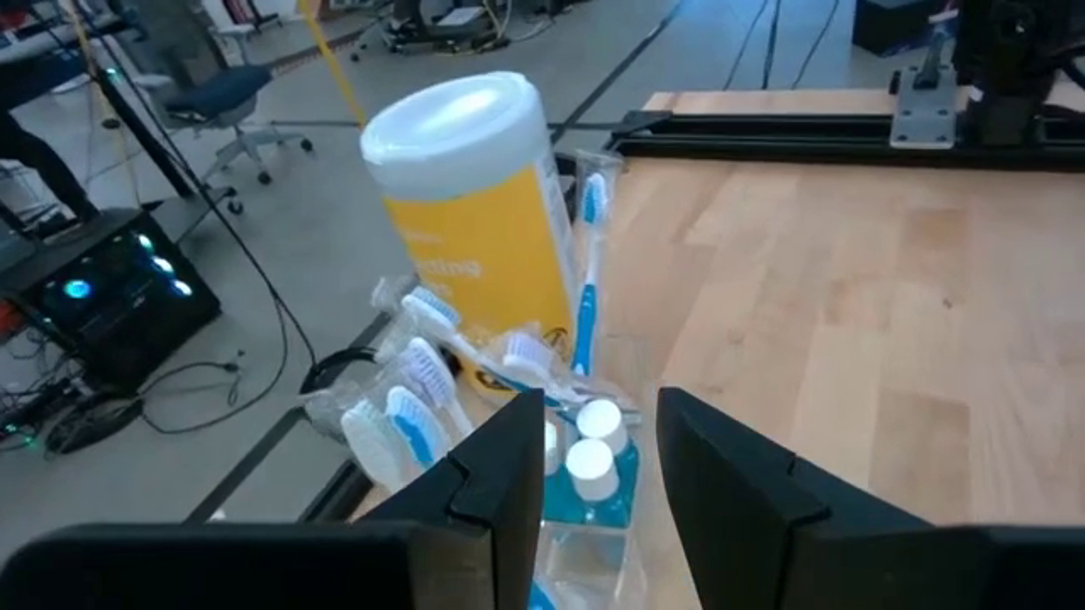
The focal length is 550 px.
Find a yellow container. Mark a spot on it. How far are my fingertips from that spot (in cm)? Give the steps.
Where the fingertips would meet: pixel (597, 406), depth ~ 11.0 cm
Yellow container: pixel (458, 155), depth ~ 27.6 cm
Forward = object depth - fingertip depth = 27.6 - 11.0 = 16.6 cm
Right of the fingertips ~ -5.5 cm
Down from the fingertips ~ -9.7 cm
Distance = sqrt(forward**2 + right**2 + down**2) = sqrt(16.6**2 + (-5.5)**2 + (-9.7)**2) = 20.0 cm
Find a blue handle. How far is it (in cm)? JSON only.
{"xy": [585, 319], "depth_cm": 33.4}
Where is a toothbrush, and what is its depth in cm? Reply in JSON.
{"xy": [416, 422], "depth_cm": 19.8}
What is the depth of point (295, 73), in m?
4.661
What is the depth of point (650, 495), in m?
0.336
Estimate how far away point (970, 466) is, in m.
0.304
